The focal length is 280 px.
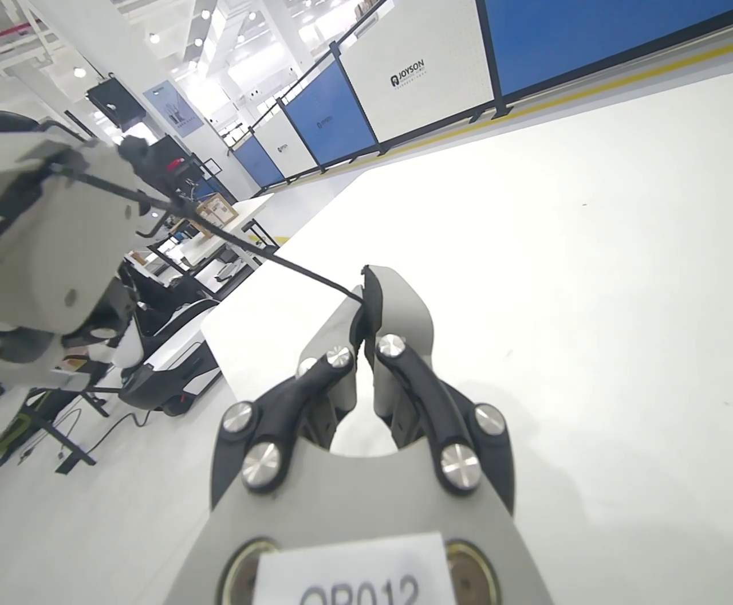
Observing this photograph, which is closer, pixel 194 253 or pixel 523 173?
pixel 523 173

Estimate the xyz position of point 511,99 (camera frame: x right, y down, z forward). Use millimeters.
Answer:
(1106, -1492, 2043)

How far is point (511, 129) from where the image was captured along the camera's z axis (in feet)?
6.040

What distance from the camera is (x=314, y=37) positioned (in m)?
4.729

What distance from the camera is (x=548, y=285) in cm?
21.7

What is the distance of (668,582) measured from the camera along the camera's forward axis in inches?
3.89

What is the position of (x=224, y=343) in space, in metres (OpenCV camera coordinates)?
(-0.249, 0.093, 0.432)

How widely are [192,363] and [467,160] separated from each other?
5.731ft

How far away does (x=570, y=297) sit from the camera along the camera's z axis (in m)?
0.201

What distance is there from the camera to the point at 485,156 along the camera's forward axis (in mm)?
428

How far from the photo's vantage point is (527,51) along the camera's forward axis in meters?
1.778

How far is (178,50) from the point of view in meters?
4.460

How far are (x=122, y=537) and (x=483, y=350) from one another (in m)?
1.970

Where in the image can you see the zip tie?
(257, 250)

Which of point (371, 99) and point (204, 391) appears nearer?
point (204, 391)

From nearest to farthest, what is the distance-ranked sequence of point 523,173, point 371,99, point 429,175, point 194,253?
point 523,173 < point 429,175 < point 194,253 < point 371,99

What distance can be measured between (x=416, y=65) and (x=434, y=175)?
2.480 m

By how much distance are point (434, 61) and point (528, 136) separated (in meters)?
2.407
